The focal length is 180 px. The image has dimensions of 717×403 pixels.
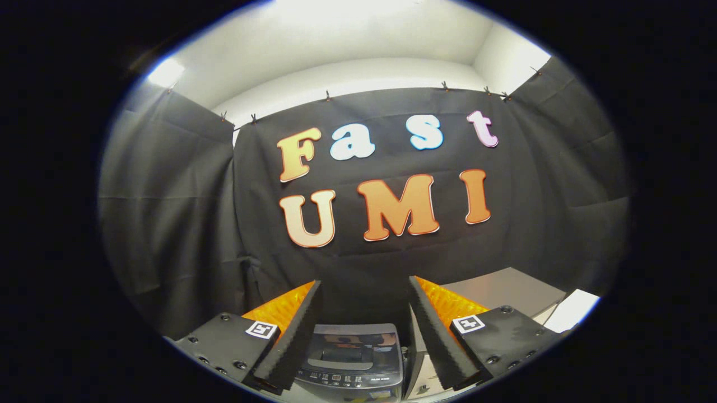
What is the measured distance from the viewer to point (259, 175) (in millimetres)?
739

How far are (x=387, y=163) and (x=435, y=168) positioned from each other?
179 mm

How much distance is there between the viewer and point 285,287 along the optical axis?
2.220 feet

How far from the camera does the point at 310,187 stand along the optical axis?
0.68 metres

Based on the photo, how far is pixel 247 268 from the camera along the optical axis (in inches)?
27.79

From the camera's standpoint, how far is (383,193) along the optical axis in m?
0.63

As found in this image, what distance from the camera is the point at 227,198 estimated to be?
2.337ft

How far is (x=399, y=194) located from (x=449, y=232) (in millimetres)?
236

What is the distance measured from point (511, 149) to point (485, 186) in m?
0.30

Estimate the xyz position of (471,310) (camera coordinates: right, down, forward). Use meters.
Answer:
(0.065, 0.070, 0.078)

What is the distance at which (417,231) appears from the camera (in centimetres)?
60.1

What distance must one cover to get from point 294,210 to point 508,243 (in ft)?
2.87

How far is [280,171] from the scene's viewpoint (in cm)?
71.2

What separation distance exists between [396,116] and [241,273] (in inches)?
41.23

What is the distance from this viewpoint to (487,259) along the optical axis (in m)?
0.56

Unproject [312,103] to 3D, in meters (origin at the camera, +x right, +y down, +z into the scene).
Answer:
(-0.243, -0.581, 0.724)

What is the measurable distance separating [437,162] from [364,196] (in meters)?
0.31

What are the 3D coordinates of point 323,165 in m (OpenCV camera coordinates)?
(-0.155, -0.194, 0.683)
